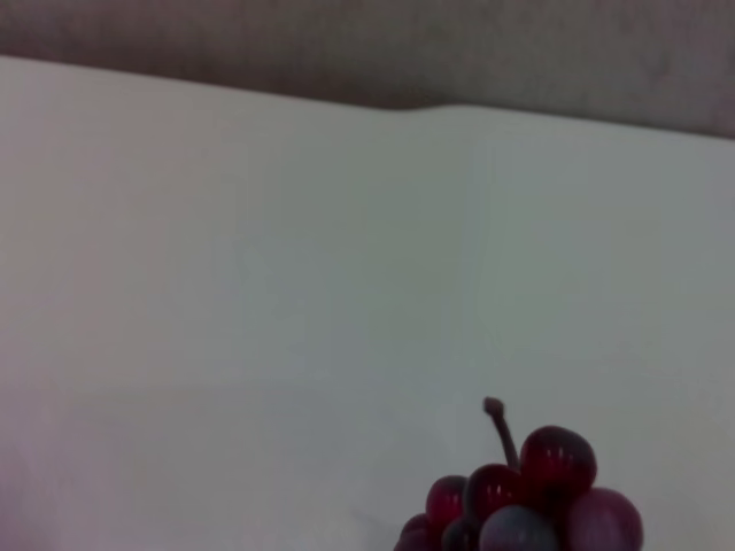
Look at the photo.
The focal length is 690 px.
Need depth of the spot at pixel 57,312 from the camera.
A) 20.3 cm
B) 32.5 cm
B
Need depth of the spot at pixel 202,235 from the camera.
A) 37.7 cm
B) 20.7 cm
A
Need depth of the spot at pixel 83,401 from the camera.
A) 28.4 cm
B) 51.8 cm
A
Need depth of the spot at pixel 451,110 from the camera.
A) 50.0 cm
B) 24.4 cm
A
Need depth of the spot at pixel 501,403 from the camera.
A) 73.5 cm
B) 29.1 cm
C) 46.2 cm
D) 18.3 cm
B
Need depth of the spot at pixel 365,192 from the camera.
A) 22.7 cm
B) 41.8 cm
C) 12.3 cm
B
